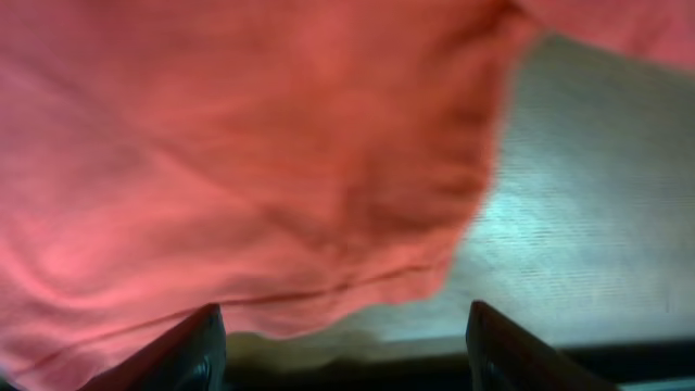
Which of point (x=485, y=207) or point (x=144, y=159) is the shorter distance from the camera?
Point (x=144, y=159).
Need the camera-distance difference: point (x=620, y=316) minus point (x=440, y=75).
2.7 inches.
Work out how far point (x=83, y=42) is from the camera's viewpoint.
4.0 inches.
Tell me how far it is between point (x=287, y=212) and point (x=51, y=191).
3.1 inches.
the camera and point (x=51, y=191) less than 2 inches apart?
No.
